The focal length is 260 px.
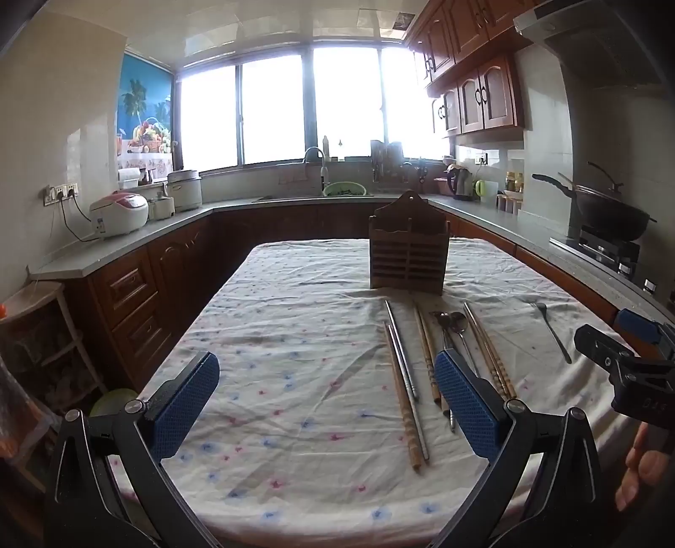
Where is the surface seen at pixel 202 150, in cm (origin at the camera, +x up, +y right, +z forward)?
(123.0, -118.6, 212.0)

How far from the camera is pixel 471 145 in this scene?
1.71 m

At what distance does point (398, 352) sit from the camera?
316mm

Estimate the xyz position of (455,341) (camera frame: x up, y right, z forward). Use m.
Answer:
(-0.091, 0.184, 0.326)

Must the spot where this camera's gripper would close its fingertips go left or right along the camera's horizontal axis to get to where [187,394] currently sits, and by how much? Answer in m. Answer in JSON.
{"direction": "left", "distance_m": 0.049}

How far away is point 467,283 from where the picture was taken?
0.49 m

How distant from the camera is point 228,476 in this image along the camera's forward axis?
164mm

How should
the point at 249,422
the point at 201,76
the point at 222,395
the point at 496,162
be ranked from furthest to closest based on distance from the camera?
the point at 201,76 > the point at 496,162 > the point at 222,395 > the point at 249,422

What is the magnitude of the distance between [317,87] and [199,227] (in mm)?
1644

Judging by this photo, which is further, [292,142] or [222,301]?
[292,142]

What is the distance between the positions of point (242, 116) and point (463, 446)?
2.63 m

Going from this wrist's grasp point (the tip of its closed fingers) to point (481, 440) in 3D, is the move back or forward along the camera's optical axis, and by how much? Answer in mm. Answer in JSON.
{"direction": "back", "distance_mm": 70}

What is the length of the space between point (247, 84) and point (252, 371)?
8.481ft

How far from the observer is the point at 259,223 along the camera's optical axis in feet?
5.35

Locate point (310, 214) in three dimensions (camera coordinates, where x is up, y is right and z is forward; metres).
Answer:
(0.391, -0.091, 1.600)

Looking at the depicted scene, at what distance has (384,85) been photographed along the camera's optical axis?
1853 millimetres

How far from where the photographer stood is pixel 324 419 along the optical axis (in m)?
0.23

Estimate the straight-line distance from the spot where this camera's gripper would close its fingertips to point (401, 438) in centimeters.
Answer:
15.1

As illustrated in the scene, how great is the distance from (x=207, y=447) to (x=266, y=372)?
122 mm

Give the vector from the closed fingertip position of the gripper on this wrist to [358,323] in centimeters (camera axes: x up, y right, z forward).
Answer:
(-3.5, 5.1, 25.6)

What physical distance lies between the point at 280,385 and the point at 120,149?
2048mm

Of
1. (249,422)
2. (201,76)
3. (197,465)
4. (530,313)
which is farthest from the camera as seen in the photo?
(201,76)

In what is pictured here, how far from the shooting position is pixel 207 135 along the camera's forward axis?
6.779ft

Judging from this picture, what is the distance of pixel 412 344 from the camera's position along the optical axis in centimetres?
33.2

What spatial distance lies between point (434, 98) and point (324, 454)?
239.3cm

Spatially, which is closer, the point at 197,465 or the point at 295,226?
the point at 197,465

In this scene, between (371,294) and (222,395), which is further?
(371,294)
